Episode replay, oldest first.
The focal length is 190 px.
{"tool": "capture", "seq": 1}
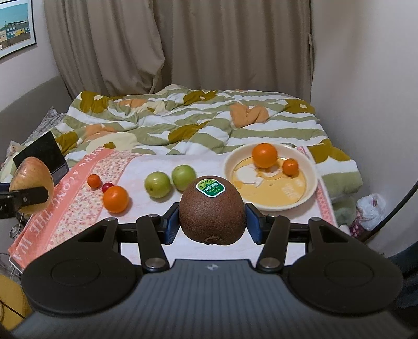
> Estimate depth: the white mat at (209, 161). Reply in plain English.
The range from the camera to the white mat at (209, 161) is 0.478 m.
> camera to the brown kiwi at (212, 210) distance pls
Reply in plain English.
The camera sees the brown kiwi at (212, 210) at a depth of 0.118 m.
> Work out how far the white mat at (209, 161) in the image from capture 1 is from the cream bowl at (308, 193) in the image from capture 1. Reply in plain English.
The real-world distance between the white mat at (209, 161) in the image from capture 1 and the cream bowl at (308, 193) in the image from capture 1 is approximately 0.245 m.
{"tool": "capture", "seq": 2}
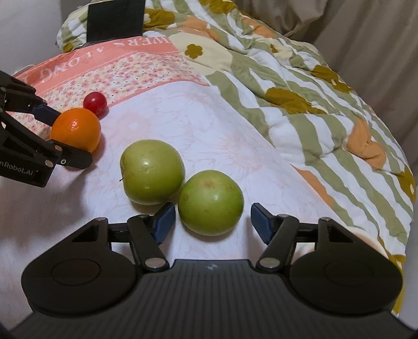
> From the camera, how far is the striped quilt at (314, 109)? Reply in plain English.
The striped quilt at (314, 109) appears at a camera distance of 0.597 m.
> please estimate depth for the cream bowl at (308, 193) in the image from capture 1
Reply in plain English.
Relative to the camera, the cream bowl at (308, 193) in the image from capture 1 sits at a depth of 0.337 m.
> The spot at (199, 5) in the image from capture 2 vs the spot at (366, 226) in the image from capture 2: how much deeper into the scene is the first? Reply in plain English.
Along the optical axis, the spot at (199, 5) in the image from capture 2 lies beyond the spot at (366, 226) in the image from capture 2 by 0.466 m.
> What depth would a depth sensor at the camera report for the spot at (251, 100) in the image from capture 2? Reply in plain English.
Relative to the camera, the spot at (251, 100) in the image from capture 2 sits at a depth of 0.565 m.
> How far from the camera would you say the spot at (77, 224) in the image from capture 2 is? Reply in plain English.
By my estimate, the spot at (77, 224) in the image from capture 2 is 0.141 m from the camera.
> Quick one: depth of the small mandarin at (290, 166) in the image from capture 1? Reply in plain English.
Along the camera's viewing axis, the small mandarin at (290, 166) in the image from capture 1 is 0.397 m out.
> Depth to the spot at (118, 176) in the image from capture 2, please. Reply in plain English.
The camera is separated from the spot at (118, 176) in the image from capture 2 by 0.176 m.
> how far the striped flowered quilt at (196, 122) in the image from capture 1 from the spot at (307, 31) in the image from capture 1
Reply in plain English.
Going straight from the striped flowered quilt at (196, 122) in the image from capture 1 to the spot at (307, 31) in the image from capture 1 covers 1.049 m.
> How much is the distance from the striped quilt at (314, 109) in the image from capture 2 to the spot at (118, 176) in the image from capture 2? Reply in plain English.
The actual distance between the striped quilt at (314, 109) in the image from capture 2 and the spot at (118, 176) in the image from capture 2 is close to 0.642 m.
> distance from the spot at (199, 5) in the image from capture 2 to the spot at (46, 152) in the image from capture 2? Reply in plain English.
A straight line from the spot at (199, 5) in the image from capture 2 to the spot at (46, 152) in the image from capture 2 would be 1.099 m long.
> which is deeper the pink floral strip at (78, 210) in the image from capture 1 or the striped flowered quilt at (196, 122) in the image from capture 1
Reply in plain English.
Ranking the pink floral strip at (78, 210) in the image from capture 1 and the striped flowered quilt at (196, 122) in the image from capture 1 by depth, the farther comes out as the striped flowered quilt.
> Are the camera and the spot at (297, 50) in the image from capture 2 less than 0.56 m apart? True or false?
False.
